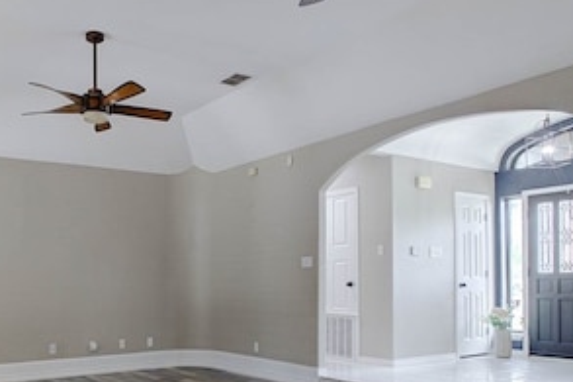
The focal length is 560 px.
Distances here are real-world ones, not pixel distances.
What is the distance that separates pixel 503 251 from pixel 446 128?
2.33 m

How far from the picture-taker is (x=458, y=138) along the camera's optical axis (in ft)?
26.2

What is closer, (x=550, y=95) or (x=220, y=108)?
(x=550, y=95)

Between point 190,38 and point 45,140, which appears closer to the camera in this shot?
point 190,38

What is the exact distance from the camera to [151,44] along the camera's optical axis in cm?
505

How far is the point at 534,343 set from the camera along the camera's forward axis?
27.3 feet

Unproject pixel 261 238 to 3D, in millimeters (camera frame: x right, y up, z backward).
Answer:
(-351, -614, -7100)

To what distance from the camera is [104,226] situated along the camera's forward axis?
288 inches

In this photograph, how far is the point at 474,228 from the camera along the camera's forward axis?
8460mm

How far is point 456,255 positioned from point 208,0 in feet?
17.2

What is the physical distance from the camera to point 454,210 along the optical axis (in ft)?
26.8

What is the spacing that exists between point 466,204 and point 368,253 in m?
1.82

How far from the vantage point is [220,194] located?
302 inches

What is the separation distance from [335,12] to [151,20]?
1.44m

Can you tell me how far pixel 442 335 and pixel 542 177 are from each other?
2.69 meters

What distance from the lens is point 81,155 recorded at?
7.07 meters

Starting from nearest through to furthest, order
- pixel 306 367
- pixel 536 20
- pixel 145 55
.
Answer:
pixel 536 20, pixel 145 55, pixel 306 367

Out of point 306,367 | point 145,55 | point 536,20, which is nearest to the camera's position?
point 536,20

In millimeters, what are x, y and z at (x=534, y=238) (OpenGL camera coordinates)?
(3467, -744, -8651)

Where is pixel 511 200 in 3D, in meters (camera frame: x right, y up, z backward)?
(3.19, -0.22, -8.84)

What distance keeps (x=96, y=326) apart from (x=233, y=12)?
448 cm

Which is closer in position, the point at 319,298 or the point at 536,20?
the point at 536,20

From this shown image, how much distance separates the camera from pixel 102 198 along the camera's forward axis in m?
7.35
